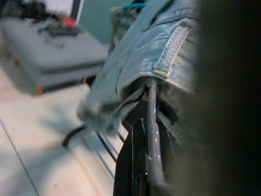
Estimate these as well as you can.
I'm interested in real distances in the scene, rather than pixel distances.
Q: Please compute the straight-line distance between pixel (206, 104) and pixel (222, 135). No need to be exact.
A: around 0.02m
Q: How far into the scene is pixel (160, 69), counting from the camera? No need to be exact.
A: around 0.11m
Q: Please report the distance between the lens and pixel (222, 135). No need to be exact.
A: around 0.10m
